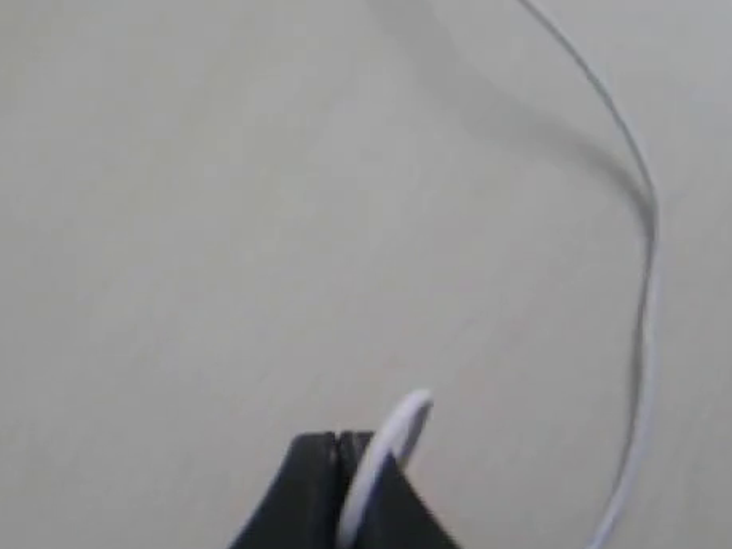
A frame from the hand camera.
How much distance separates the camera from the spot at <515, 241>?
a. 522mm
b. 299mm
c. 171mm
c. 171mm

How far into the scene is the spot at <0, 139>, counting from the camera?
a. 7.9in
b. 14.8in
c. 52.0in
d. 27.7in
a. 7.9in

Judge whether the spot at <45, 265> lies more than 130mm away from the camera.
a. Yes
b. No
a. Yes

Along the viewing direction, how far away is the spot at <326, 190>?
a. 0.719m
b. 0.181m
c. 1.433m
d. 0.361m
b. 0.181m

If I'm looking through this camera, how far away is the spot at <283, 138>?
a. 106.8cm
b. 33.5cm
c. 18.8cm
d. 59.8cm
c. 18.8cm

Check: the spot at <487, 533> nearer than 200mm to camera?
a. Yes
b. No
a. Yes

